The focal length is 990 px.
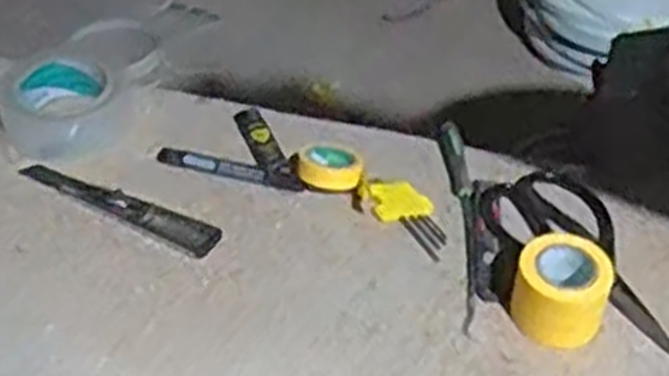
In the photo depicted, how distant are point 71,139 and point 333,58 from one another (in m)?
1.68

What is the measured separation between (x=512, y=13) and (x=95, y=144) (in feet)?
5.72

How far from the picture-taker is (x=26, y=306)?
2.432 ft

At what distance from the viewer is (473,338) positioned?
2.386 ft

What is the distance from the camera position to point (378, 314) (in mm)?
750

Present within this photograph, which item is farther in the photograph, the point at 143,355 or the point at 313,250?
the point at 313,250

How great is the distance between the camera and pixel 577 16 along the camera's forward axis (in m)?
2.31

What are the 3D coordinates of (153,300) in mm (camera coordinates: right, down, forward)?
(-137, 85, 752)

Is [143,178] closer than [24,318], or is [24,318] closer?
[24,318]

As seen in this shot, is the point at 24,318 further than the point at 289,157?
No

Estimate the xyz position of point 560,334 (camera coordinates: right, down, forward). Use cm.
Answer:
(16.3, 10.5, 71.8)

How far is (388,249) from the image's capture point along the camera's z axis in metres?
0.80

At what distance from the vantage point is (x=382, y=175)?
0.84m

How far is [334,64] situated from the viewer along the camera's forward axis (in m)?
2.51

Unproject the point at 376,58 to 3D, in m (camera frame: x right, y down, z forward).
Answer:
(0.107, -0.327, 2.493)

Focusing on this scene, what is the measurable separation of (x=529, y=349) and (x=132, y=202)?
13.41 inches

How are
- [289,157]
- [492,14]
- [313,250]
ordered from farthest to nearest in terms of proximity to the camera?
[492,14]
[289,157]
[313,250]

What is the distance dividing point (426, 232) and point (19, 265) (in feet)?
1.07

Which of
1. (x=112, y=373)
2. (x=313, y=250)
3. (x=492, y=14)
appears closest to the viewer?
(x=112, y=373)

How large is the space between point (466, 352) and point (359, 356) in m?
0.08

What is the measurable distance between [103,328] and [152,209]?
123mm

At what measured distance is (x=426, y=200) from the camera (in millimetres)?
835

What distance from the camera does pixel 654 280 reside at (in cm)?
77.9
